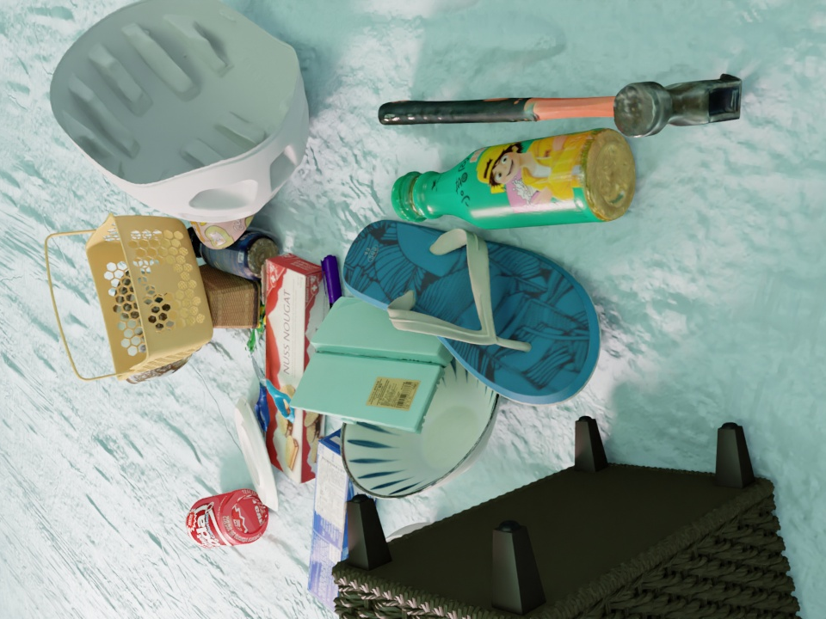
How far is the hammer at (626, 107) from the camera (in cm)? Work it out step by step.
Edges: (381, 123), (741, 94)
Physical size across the view ~ 27.0 cm
Size in pixels = sqrt((741 - 381)**2 + (123 - 94)**2) = 361 px
Focal length ~ 790 px
Depth = focal length * physical size / size in pixels = 790 * 27.0 / 361 = 59.1 cm
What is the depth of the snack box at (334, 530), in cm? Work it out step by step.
Edges: (339, 430), (326, 605)
Physical size across the view ~ 20.6 cm
Size in pixels = sqrt((339 - 326)**2 + (605 - 430)**2) = 175 px
Depth = focal length * physical size / size in pixels = 790 * 20.6 / 175 = 93.0 cm
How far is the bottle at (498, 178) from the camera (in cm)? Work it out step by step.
Edges: (391, 190), (635, 172)
Physical size across the view ~ 19.8 cm
Size in pixels = sqrt((635 - 391)**2 + (190 - 172)**2) = 245 px
Depth = focal length * physical size / size in pixels = 790 * 19.8 / 245 = 63.8 cm
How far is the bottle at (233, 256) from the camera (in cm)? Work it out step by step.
Edges: (206, 263), (276, 243)
Physical size across the view ~ 9.1 cm
Size in pixels = sqrt((276 - 206)**2 + (263 - 243)**2) = 73 px
Depth = focal length * physical size / size in pixels = 790 * 9.1 / 73 = 98.5 cm
